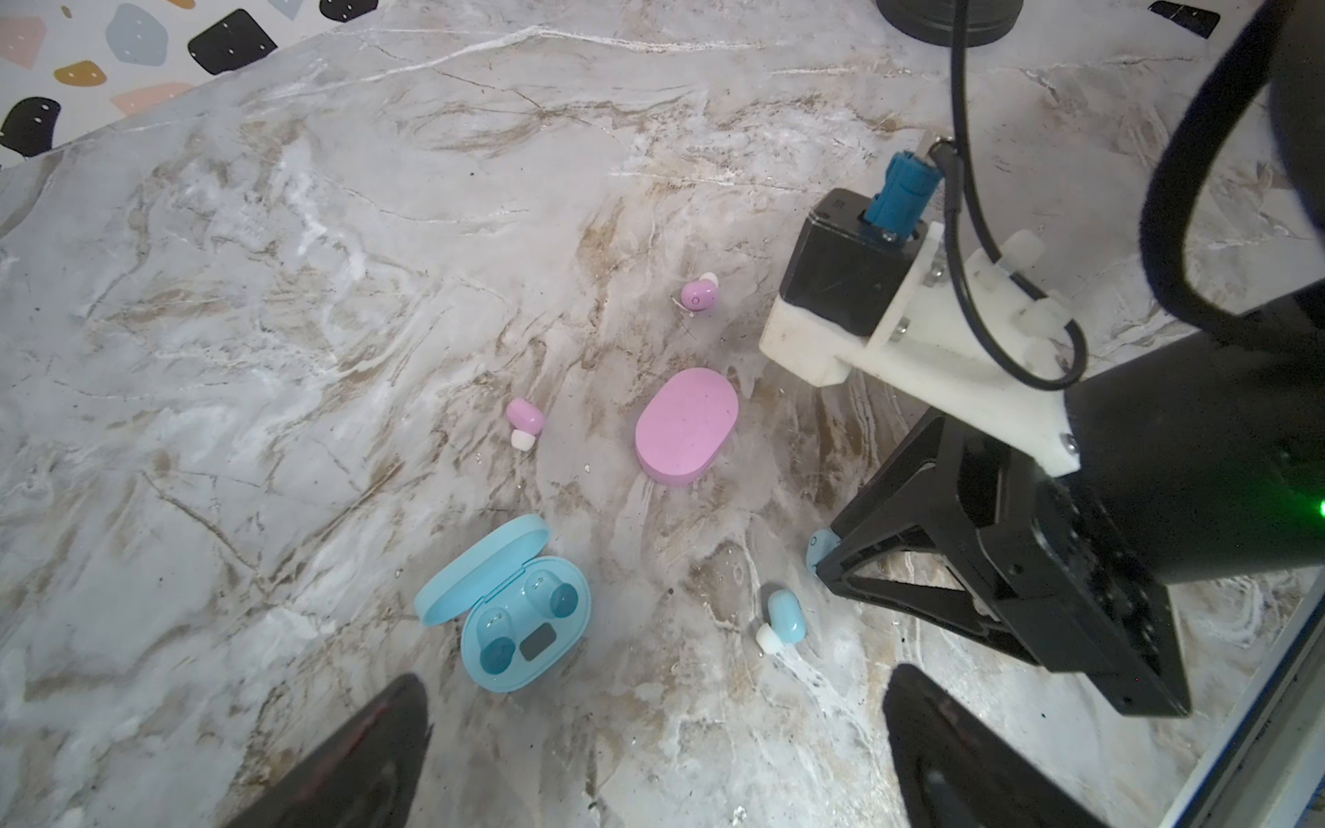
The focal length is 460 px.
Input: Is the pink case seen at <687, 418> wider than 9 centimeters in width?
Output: Nope.
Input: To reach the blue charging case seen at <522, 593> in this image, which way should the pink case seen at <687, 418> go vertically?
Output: Down.
